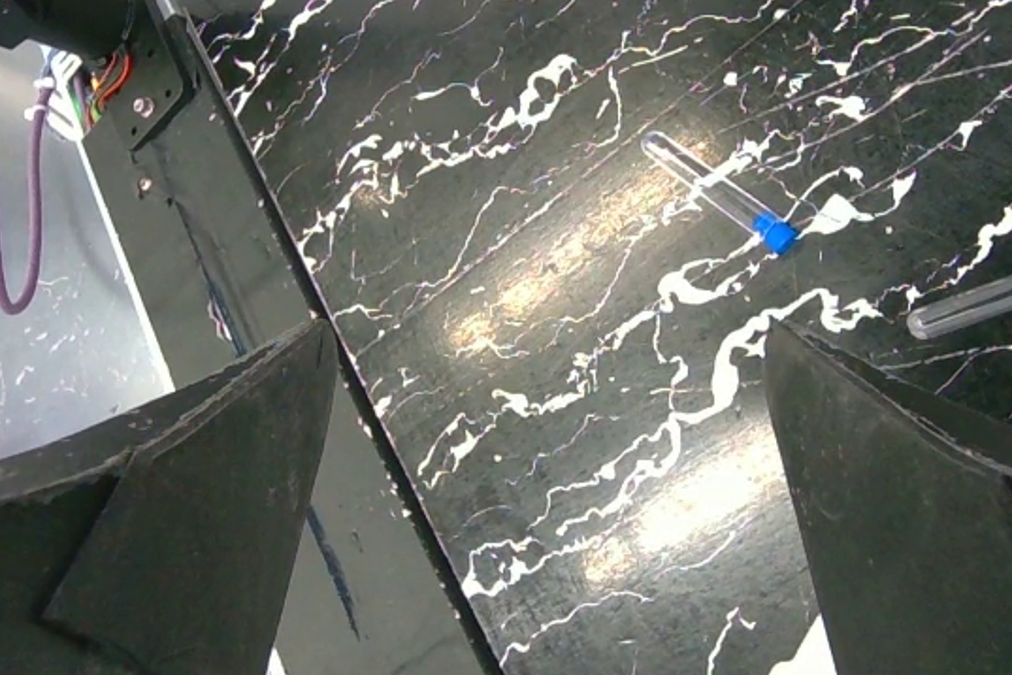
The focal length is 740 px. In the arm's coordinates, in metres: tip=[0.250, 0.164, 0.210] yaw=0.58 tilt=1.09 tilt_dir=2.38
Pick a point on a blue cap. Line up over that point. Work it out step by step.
Blue cap: pixel (777, 232)
Going straight down, the gripper lands at: (736, 355)
Offset right in the picture ≈ 0.022 m
Offset up in the picture ≈ 0.052 m
Picture right, in the arm's axes = (cos(yaw), sin(yaw)) = (cos(0.58), sin(0.58)) = (0.836, 0.548)
Picture up, in the arm's axes = (-sin(yaw), cos(yaw)) = (-0.548, 0.836)
Move = offset right × picture right + offset up × picture up = 0.022 × (0.836, 0.548) + 0.052 × (-0.548, 0.836) = (-0.010, 0.056) m
Goal = tip + move = (0.250, 0.164) + (-0.010, 0.056) = (0.240, 0.220) m
Distance to move = √((-0.010)² + 0.056²) = 0.057 m
Lined up to begin with (within 0.02 m)? 0.057 ≥ 0.02, so no
